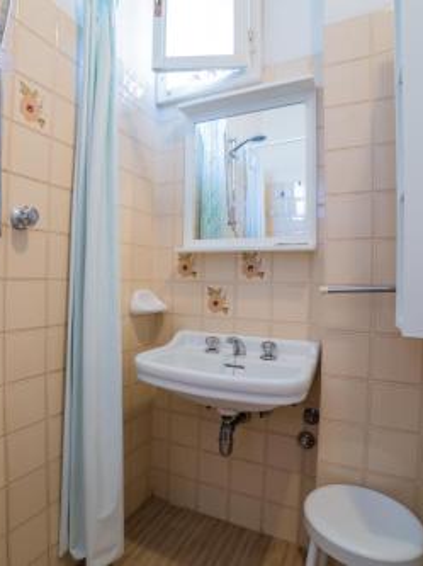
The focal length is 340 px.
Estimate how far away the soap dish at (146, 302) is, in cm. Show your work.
Edges: (129, 306), (167, 306)
Real size ≈ 17.1 cm
Size in pixels = 167 - 129 = 38 px
Distance = focal length × real size / size in pixels = 340 × 17.1 / 38 = 153.0 cm
